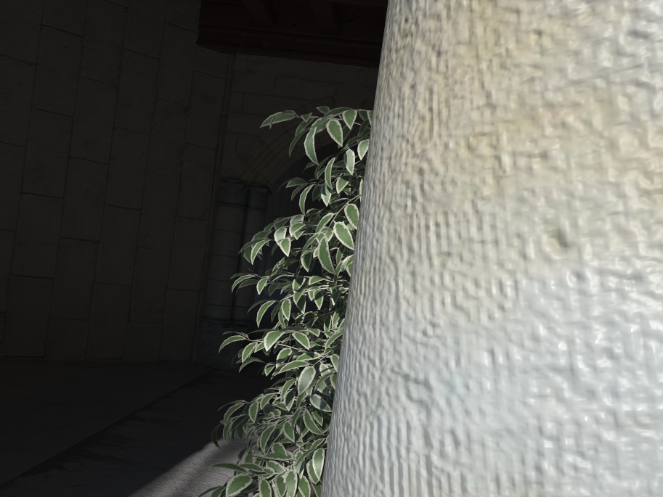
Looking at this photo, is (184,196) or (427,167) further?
(184,196)

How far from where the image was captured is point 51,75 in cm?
526

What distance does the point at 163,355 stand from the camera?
5974 mm

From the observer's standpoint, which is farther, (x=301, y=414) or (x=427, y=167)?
(x=301, y=414)

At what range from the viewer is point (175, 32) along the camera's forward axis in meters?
5.83

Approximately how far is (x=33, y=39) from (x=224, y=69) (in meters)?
1.67

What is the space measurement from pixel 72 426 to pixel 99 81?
9.96 feet

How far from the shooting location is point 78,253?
547 centimetres

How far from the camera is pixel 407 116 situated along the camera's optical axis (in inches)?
9.1

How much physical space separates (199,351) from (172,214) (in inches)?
50.9

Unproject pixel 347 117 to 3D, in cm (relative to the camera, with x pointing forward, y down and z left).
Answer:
(124, -25, -3)

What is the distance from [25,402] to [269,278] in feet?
10.7

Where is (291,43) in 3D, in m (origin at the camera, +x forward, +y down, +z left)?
(5.87, -1.85, 0.36)

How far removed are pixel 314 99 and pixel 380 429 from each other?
5914mm

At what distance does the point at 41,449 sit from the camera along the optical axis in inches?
130

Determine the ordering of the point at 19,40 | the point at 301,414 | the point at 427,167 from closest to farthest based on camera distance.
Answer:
the point at 427,167 < the point at 301,414 < the point at 19,40

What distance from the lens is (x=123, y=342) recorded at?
18.9ft

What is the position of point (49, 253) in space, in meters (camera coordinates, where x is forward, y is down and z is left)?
(5.34, 0.04, 2.34)

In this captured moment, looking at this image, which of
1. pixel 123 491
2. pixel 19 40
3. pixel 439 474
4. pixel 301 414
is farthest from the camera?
pixel 19 40

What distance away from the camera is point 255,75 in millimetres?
6018

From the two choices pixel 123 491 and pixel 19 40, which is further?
pixel 19 40

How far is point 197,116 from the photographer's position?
6.01 meters

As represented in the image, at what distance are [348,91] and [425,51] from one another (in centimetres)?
586
